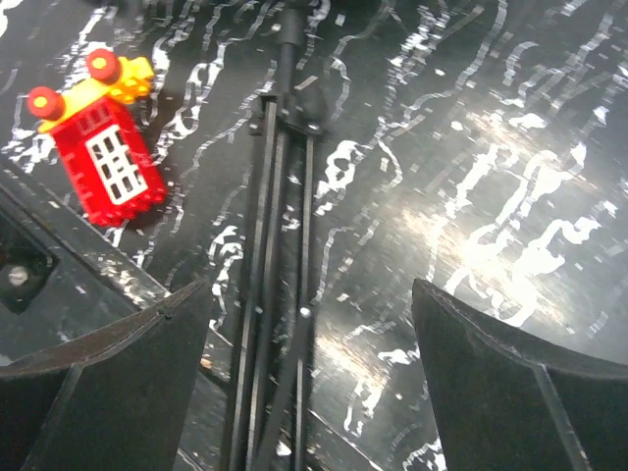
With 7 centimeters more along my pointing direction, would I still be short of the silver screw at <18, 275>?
yes
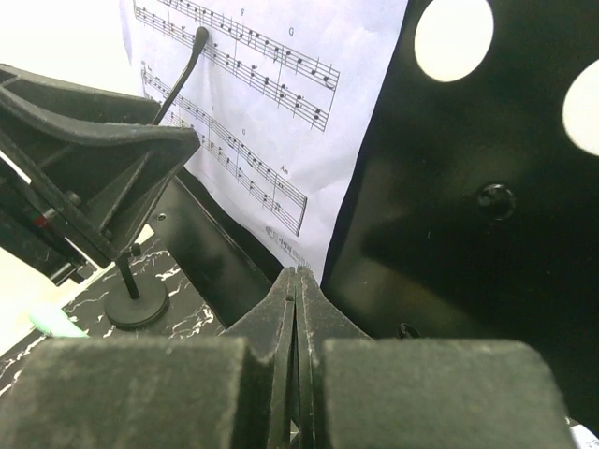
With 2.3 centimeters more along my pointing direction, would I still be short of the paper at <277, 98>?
yes
